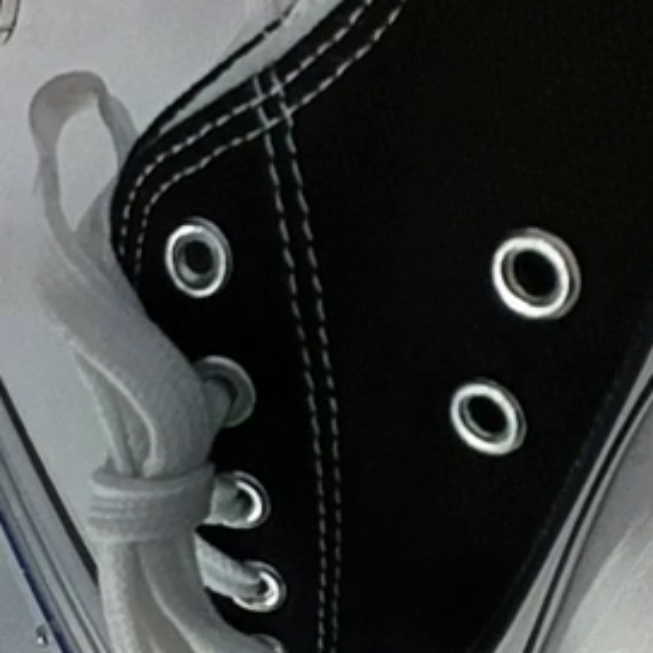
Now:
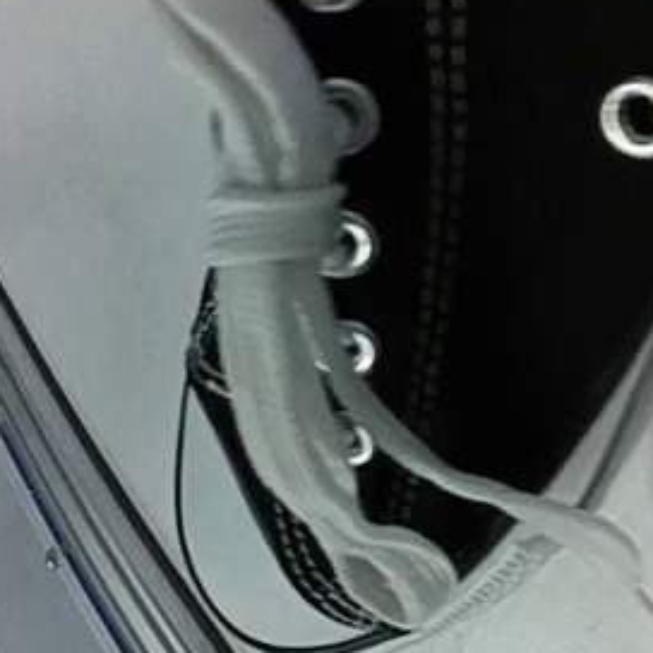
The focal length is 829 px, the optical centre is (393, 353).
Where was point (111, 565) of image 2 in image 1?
[94, 649]
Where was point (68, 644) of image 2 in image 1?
out of view
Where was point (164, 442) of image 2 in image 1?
hidden
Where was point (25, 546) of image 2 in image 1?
[22, 609]
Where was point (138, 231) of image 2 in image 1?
hidden
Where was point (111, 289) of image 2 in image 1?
[89, 397]
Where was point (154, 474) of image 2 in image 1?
hidden
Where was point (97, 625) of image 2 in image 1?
out of view
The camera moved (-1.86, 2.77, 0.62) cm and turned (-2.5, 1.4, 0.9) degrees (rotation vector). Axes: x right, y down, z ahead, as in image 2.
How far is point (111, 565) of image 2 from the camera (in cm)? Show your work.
Same point in image 1: (94, 649)
Lens distortion: too large to triangulate
Depth ≈ 32.3 cm
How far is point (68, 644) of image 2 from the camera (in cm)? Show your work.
Same point in image 1: out of view, so can't triangulate
Depth ≈ 44.3 cm
